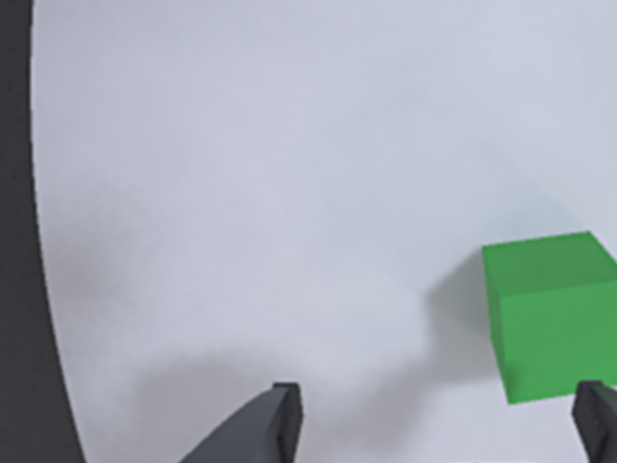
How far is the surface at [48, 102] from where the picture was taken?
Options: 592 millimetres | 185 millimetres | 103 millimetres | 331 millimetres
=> 185 millimetres
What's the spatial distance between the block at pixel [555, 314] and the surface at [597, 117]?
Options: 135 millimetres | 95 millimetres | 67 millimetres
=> 67 millimetres
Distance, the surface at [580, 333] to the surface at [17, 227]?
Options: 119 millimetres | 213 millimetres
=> 213 millimetres
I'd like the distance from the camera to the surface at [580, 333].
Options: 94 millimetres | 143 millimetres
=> 143 millimetres
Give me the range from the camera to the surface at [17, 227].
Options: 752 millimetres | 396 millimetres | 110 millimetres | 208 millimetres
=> 208 millimetres
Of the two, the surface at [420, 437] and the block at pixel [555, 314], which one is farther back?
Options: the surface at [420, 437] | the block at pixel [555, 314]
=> the surface at [420, 437]
